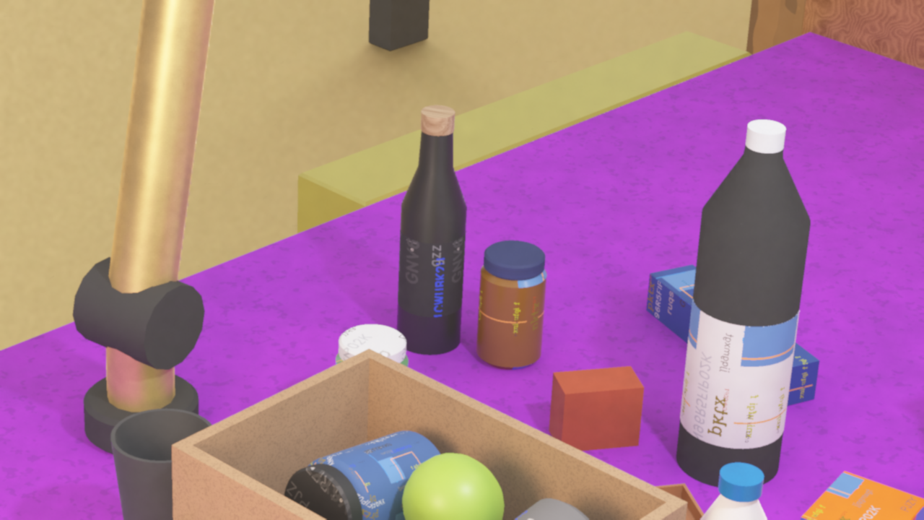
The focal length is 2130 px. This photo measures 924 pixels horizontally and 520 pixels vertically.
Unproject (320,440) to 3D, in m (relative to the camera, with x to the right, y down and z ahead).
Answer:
(-0.106, 0.135, 1.599)

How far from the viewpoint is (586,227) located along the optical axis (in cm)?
222.8

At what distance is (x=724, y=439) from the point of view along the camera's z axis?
1.765 metres

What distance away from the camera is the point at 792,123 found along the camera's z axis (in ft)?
8.222

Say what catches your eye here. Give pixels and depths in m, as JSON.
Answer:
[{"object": "jar", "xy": [511, 305], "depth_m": 1.913}, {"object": "block", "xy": [596, 408], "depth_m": 1.812}]

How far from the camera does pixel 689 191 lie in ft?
7.618

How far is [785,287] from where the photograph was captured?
1.708 meters

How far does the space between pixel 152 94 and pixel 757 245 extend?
1.625 ft

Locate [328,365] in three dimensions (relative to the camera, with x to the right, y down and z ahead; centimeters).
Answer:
(-12.2, 9.6, 194.3)

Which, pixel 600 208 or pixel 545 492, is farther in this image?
pixel 600 208

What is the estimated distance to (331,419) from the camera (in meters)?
1.601

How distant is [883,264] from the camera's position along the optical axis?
218.0 centimetres

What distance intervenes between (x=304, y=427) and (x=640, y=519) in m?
0.285

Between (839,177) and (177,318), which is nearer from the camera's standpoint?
(177,318)

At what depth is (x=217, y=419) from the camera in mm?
1849

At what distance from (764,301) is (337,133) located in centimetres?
293.2

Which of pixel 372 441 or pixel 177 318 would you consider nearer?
pixel 372 441

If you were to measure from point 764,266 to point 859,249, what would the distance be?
546 millimetres
